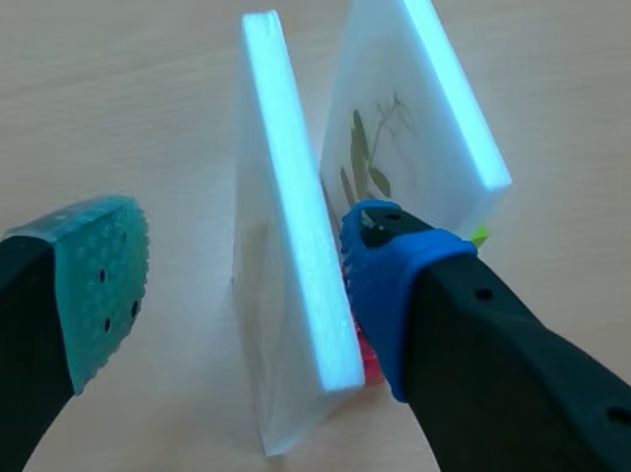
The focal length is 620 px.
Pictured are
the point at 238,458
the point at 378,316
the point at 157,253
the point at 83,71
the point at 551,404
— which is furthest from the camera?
the point at 83,71

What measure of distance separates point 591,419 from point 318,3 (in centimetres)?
23.4

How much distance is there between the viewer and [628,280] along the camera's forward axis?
21.9cm

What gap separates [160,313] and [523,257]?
127mm

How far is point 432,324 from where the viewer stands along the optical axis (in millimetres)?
80

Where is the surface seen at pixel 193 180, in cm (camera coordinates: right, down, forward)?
(-4.4, -2.0, 22.1)

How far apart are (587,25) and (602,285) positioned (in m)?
0.12

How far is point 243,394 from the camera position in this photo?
0.19m

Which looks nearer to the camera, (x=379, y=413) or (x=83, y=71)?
(x=379, y=413)

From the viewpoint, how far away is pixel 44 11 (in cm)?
24.4

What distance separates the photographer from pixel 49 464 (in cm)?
18.2

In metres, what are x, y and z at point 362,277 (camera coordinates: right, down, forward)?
(0.007, 0.006, 0.096)

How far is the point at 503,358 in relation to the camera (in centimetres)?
6.5

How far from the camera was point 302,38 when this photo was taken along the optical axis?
25.0cm

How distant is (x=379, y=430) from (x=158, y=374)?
0.07 meters

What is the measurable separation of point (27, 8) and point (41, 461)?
0.18 meters

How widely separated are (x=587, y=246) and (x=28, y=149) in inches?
8.12

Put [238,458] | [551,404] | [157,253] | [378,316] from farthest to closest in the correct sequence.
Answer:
[157,253], [238,458], [378,316], [551,404]

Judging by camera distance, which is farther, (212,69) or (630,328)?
(212,69)

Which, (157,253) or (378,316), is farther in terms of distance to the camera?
(157,253)

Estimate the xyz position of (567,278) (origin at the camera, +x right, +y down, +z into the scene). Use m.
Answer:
(0.088, 0.015, 0.217)

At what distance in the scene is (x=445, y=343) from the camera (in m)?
0.08

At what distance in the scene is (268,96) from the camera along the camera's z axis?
101 millimetres
